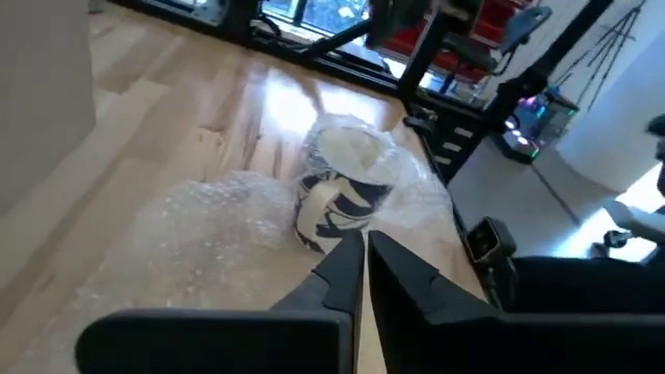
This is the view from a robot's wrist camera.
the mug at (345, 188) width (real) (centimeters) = 7.1
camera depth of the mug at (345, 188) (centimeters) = 27.7
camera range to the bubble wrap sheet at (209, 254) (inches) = 11.6
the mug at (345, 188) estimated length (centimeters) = 12.4
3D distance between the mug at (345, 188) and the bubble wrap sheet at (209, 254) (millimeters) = 134
